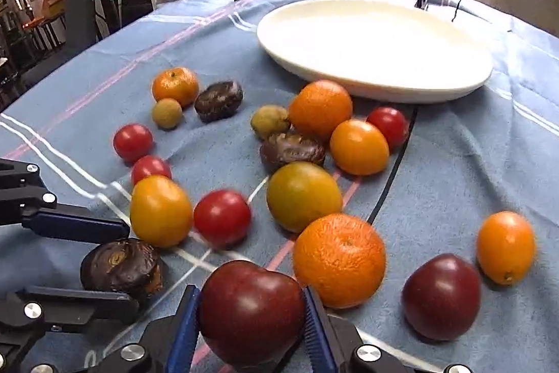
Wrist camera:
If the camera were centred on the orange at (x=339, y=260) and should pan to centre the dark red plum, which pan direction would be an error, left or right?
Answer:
right
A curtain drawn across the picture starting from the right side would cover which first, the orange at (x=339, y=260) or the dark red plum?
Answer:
the orange
